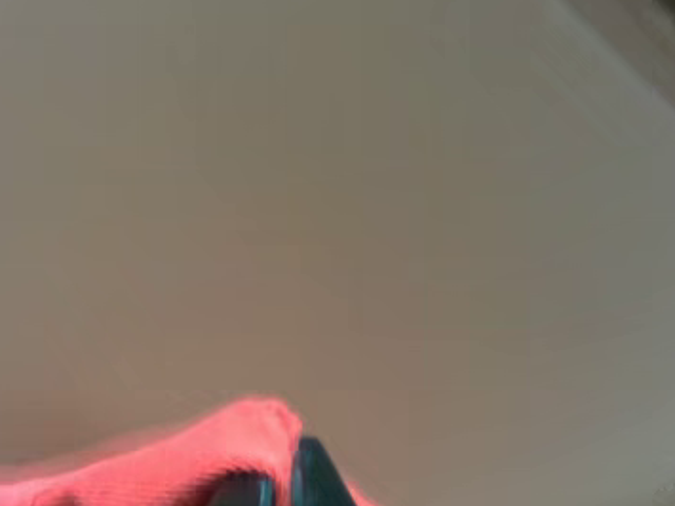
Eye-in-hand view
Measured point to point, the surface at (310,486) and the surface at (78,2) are 0.319m apart.
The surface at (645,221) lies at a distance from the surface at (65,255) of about 0.435m.
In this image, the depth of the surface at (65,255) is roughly 0.360m.
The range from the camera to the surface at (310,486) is 0.074m.
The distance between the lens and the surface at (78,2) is 0.315m.
